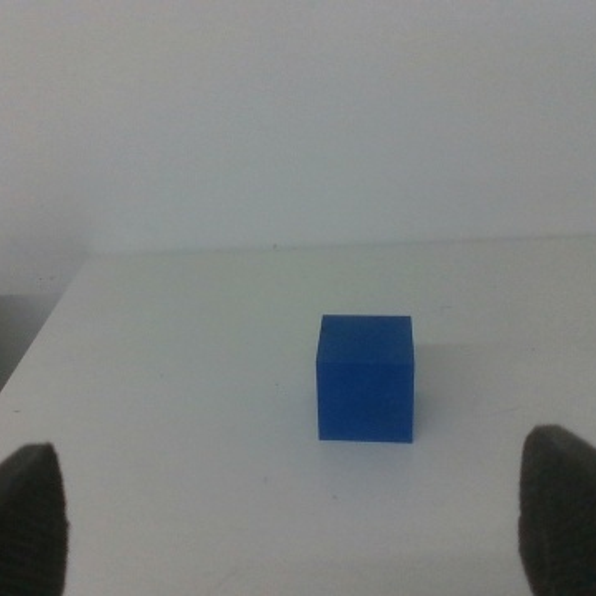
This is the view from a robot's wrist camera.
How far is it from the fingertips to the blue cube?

Roughly 10.6 inches.

